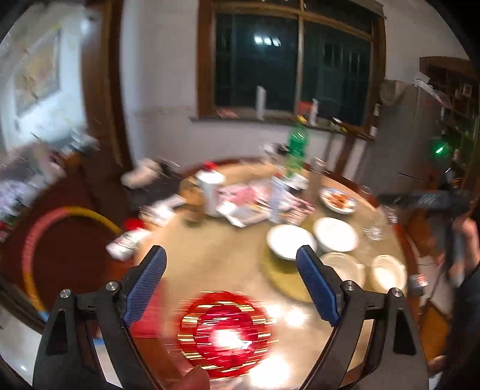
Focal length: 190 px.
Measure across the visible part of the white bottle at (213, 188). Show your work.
Real span ≈ 15.4 cm
Opposite edges: (207, 162), (217, 205)
Span in the image = √((217 − 207)² + (205 − 162)²) = 44 px
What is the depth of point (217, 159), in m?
1.836
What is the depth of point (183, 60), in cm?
131.9
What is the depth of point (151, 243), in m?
0.573
